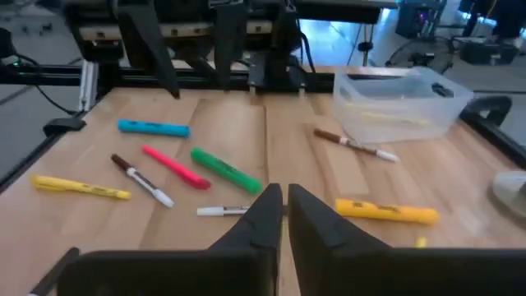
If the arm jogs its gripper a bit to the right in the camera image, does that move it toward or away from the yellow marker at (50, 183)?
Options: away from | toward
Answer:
away from
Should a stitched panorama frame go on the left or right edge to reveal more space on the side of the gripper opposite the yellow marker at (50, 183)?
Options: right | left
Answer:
right
